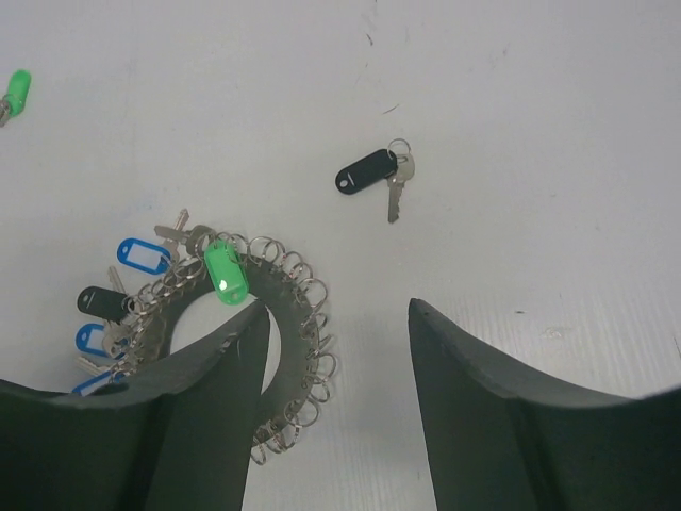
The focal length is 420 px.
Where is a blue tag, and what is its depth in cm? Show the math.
Position in the image: (145, 256)
Edge pixels: (139, 269), (148, 242)
Apparent span = √((148 - 139)² + (269 - 242)²) = 28 px
True span ≈ 2.2 cm
Distance from the camera = focal length · true span / apparent span = 420 · 2.2 / 28 = 33.0 cm
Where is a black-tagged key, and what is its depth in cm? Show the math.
Position in the image: (375, 167)
Edge pixels: (336, 187), (395, 157)
Apparent span = √((395 - 336)² + (187 - 157)²) = 66 px
True span ≈ 4.8 cm
Distance from the camera = focal length · true span / apparent span = 420 · 4.8 / 66 = 30.5 cm
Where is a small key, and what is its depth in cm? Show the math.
Position in the image: (405, 160)
Edge pixels: (388, 213), (409, 155)
Apparent span = √((409 - 388)² + (213 - 155)²) = 62 px
True span ≈ 4.6 cm
Distance from the camera = focal length · true span / apparent span = 420 · 4.6 / 62 = 31.2 cm
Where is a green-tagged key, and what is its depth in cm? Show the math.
Position in the image: (226, 272)
Edge pixels: (215, 240), (236, 304)
Apparent span = √((236 - 215)² + (304 - 240)²) = 67 px
True span ≈ 4.9 cm
Distance from the camera = focal length · true span / apparent span = 420 · 4.9 / 67 = 30.7 cm
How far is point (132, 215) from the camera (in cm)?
33.7
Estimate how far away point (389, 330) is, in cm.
27.7
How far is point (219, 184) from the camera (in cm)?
32.8
